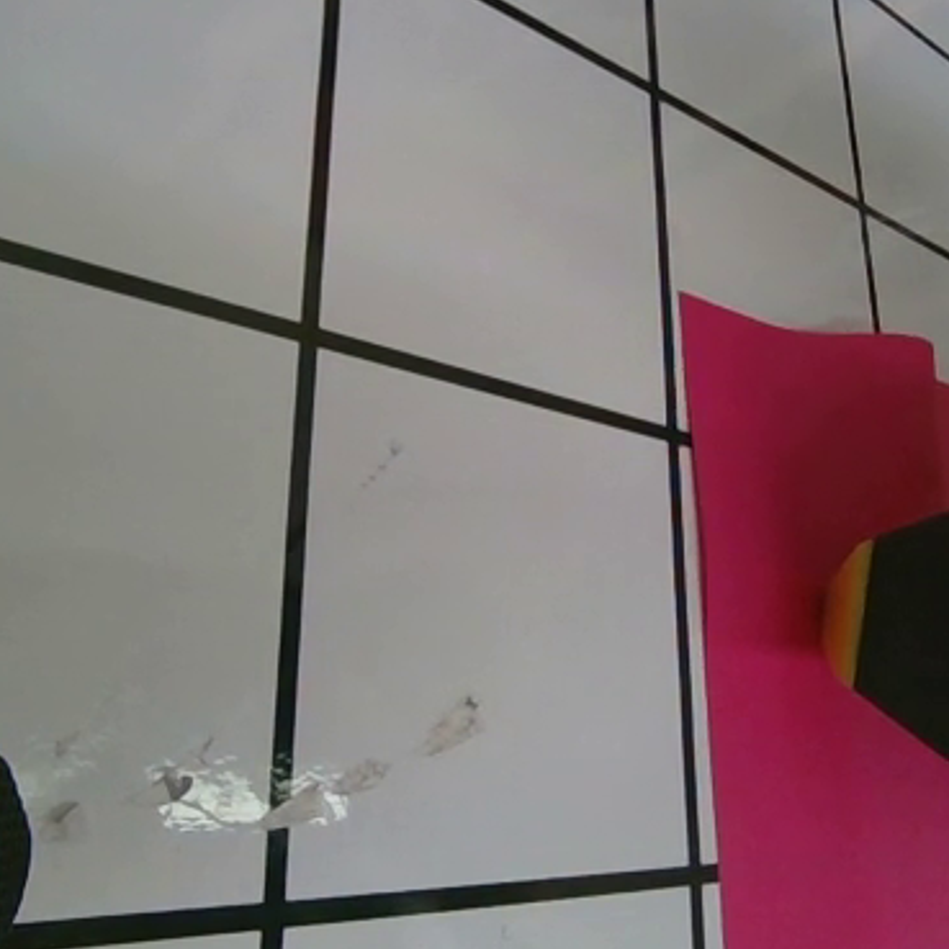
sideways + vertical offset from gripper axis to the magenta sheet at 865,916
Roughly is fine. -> right 9cm and down 15cm
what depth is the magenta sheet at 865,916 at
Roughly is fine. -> 25cm
